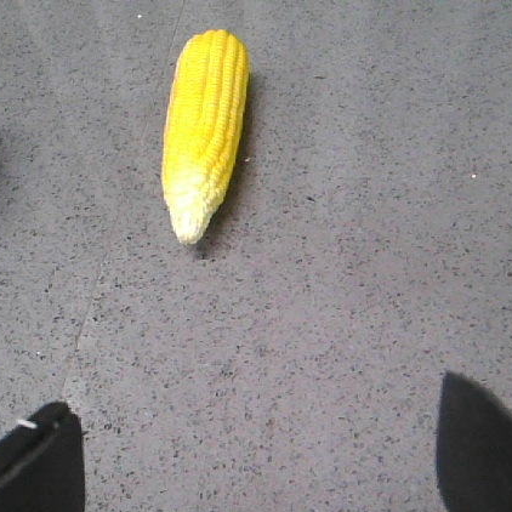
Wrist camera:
[request] Along the gripper's pointing direction, would the corn near (203, 126) lie beyond a 11 cm advance? Yes or no?
[reply] yes
[request] With a tolerance of 3 cm, is the gripper pointed at the corn near (203, 126)? Yes or no?
[reply] no
